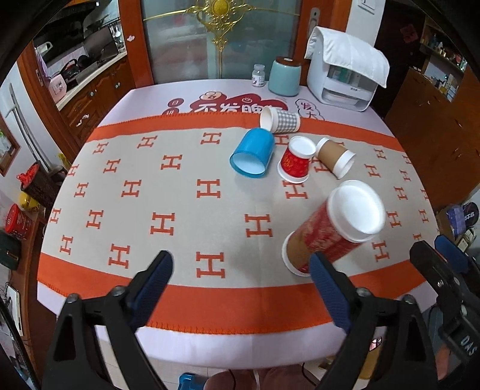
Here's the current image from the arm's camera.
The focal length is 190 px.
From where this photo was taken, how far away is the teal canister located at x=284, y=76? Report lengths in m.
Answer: 0.515 metres
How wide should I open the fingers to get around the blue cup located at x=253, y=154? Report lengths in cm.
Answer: 7.2 centimetres
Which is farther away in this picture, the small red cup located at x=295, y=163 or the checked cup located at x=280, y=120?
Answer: the checked cup
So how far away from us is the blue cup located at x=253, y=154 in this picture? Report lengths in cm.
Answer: 33.5 centimetres
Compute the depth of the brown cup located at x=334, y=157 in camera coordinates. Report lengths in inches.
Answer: 14.2 inches
